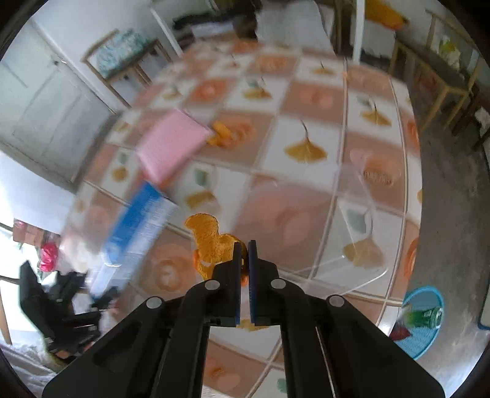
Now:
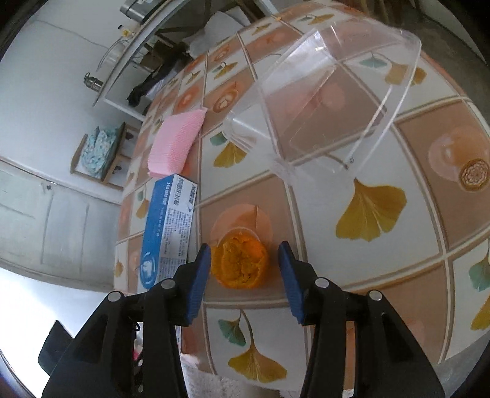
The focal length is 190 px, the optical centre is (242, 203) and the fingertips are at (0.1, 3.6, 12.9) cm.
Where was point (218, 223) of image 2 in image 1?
[167, 249]
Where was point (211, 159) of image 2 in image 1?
[185, 192]
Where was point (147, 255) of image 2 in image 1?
[115, 239]
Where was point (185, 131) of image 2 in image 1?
[181, 147]
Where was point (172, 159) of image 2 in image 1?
[159, 167]
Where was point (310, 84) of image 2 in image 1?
[295, 197]
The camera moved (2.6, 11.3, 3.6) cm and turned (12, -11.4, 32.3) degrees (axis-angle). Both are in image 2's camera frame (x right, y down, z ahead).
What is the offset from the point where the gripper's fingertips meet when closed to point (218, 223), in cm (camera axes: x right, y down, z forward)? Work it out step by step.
In image 1: (167, 249)
Lens distortion: too large to triangulate
Depth by eye ≈ 17.4 cm
Right of the camera = (x - centre x) · depth / focal length = (218 - 242) · 17.4 / 190 = -2.2 cm
Down from the camera = (y - centre y) · depth / focal length = (223 - 203) · 17.4 / 190 = 1.8 cm
From the fingertips = (right, down, depth) - fingertips = (-2.2, 1.8, 17.4) - (0.1, 3.6, 12.9) = (-2.3, -1.8, 4.5) cm
Is that point where the fingertips would close? no
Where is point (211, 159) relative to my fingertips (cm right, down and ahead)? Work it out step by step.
In image 1: (185, 192)
Lens distortion: small
Corrected for the turn = (185, 192) rotated by (-12, 11.4, -32.3) degrees = (236, 251)
Disparity in y = 251 - 159 = 92 px
Pixels from centre = 251 - 203 = 48 px
Depth = (focal length · move down - pixels from centre · move ahead) / disparity = (190 · 11.3 - 48 · 3.6) / 92 = (2147 - 172.8) / 92 = 1974.2 / 92 = 21.5 cm
Right of the camera ≈ -3.7 cm
Down from the camera ≈ -5.0 cm
From the fingertips = (right, down, depth) - fingertips = (-3.7, -5.0, 21.5) - (0.1, 3.6, 12.9) = (-3.8, -8.6, 8.6) cm
Is that point where the fingertips would close? no
